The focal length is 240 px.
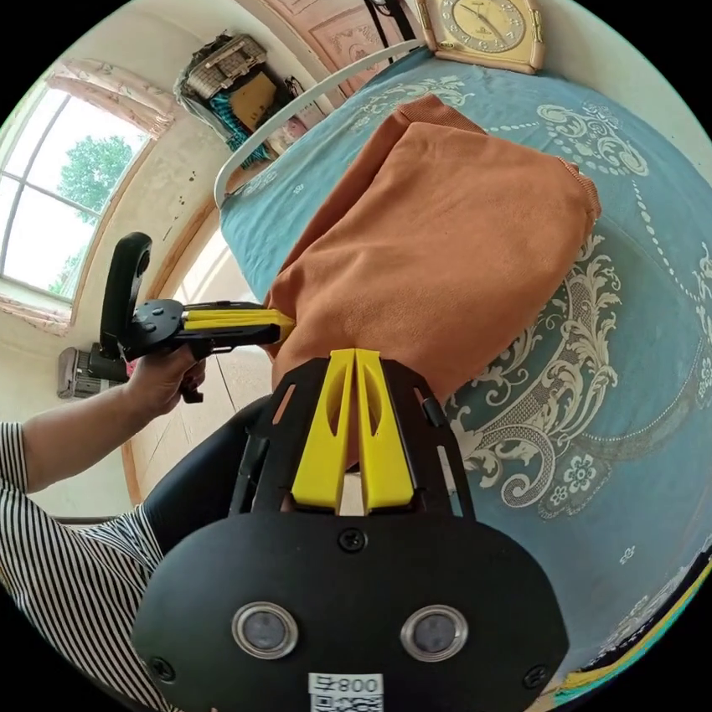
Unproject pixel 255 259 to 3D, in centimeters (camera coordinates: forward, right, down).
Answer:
(45.8, -21.9, -21.0)

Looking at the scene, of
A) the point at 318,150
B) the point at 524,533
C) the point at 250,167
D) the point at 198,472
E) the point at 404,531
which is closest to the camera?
the point at 404,531

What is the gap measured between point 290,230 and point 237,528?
0.500 meters

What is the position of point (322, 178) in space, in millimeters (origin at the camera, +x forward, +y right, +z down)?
(440, -76, -401)

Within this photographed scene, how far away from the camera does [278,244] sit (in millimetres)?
435

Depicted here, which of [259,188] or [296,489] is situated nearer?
[296,489]

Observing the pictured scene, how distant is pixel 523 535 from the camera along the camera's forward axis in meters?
0.180

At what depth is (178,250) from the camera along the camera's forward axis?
249.5 centimetres

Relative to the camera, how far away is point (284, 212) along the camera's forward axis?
457 millimetres

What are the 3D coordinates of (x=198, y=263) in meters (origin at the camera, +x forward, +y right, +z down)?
(2.179, -1.763, -1.046)

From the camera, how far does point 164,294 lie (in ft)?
8.438

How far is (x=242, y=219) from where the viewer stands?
1.741 feet

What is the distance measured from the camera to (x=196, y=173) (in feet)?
6.265

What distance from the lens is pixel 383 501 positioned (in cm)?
5.9

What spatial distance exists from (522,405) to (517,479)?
0.085 metres

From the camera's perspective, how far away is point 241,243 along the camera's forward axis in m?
0.500

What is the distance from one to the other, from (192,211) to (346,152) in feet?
10.084

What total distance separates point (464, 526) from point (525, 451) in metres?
0.237

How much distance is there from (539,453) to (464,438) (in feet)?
0.299

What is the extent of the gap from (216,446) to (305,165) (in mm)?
665

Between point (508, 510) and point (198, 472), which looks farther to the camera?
point (198, 472)

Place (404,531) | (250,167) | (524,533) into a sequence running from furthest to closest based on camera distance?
(250,167) > (524,533) > (404,531)

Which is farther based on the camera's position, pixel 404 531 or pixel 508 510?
pixel 508 510
